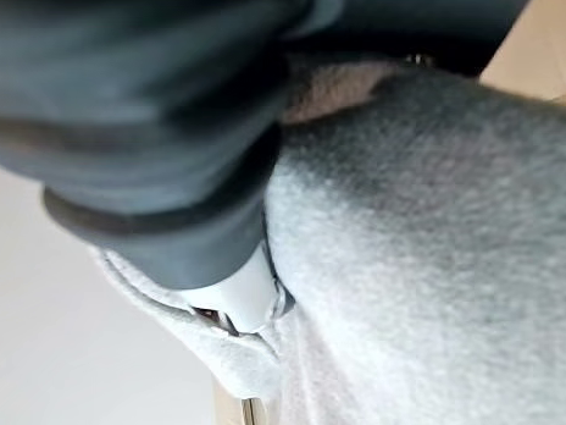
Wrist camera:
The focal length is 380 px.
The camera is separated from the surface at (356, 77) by nine centimetres.
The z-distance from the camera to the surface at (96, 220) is eight centimetres.
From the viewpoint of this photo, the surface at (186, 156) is seven centimetres away.
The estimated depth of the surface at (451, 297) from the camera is eight centimetres.
